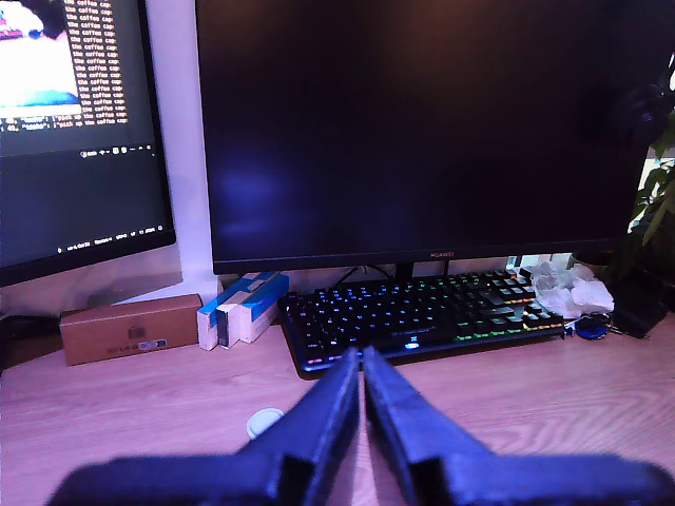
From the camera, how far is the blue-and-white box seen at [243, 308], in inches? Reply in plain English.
From the viewpoint of this photo, the blue-and-white box seen at [243, 308] is 22.0 in away.
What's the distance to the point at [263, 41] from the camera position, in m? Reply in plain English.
The point at [263, 41] appears at a camera distance of 0.434 m.
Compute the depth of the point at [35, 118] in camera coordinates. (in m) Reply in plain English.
The point at [35, 118] appears at a camera distance of 0.424 m.
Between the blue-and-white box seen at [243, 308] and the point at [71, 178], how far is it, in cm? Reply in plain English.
The distance of the point at [71, 178] from the blue-and-white box seen at [243, 308] is about 22.2 cm.
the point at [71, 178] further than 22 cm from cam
Yes
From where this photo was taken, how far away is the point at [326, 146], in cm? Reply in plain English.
The distance from the camera to the point at [326, 146] is 48.9 cm.
